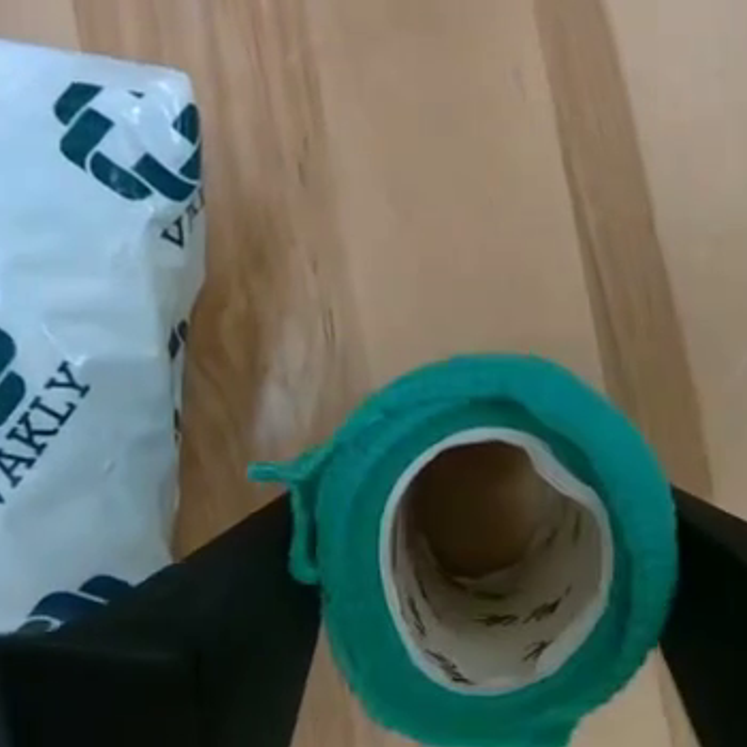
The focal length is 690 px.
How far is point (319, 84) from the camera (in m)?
0.13
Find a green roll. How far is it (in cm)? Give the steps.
Position in the image: (483, 660)
Edges: (404, 376), (577, 722)
Size in pixels = √((577 - 404)² + (722 - 376)²) = 387 px
True size ≈ 4.6 cm
Distance from the camera = focal length × true size / size in pixels = 690 × 4.6 / 387 = 8.2 cm
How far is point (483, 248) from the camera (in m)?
0.13
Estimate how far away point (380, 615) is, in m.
0.08
